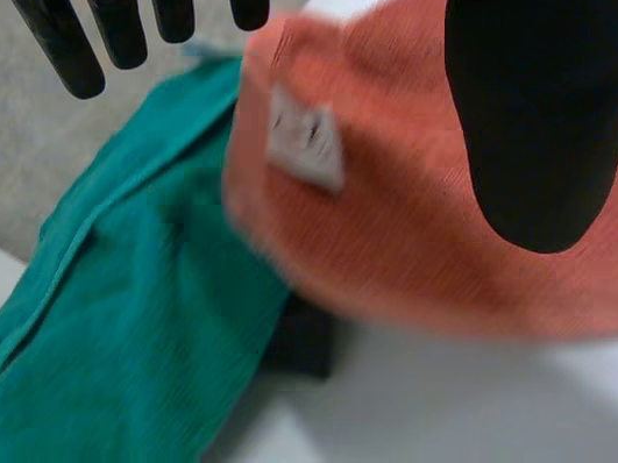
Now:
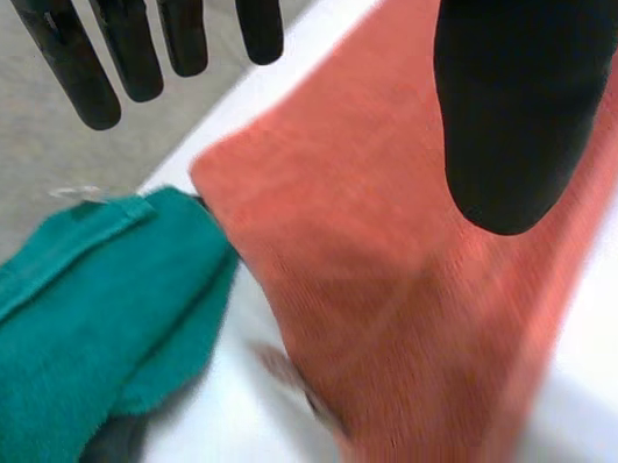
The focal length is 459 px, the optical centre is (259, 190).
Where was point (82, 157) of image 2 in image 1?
[163, 57]
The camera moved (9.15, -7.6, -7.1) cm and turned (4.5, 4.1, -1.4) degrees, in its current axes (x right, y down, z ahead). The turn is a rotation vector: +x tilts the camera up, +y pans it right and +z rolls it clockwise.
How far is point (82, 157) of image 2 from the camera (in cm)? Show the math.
In image 1: (163, 57)
Lens distortion: small
With the camera's turn undone = (163, 57) rotated by (-4.5, -4.1, 1.4) degrees = (133, 91)
Disparity in y = 91 - 157 = -66 px
Pixels from centre = 91 - 190 = -99 px
Depth = (focal length * move down - pixels from centre * move ahead) / disparity = (459 * (-7.6) - (-99) * (-7.1)) / (-66) = (-3488.4 - 702.9) / (-66) = -4191.3 / (-66) = 63.5 cm
